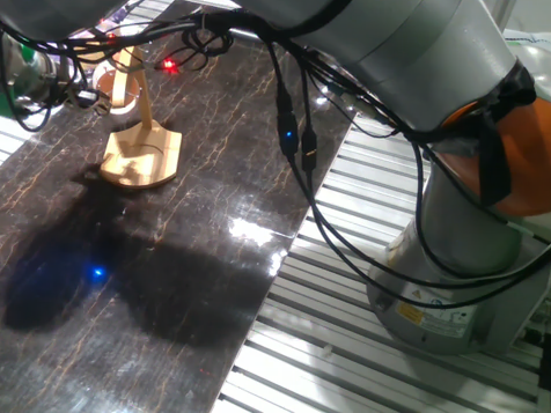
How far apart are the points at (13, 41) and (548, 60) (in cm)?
62.0
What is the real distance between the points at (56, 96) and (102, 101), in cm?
8.2
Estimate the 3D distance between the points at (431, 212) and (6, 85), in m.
0.575
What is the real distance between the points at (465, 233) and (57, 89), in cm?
59.9
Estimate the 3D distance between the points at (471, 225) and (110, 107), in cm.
60.2
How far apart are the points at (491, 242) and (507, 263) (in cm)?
3.1
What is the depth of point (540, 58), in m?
0.535
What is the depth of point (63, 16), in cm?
50.9
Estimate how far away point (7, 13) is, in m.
0.509
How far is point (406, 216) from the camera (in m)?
0.717
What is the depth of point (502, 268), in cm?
63.6
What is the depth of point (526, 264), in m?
0.641
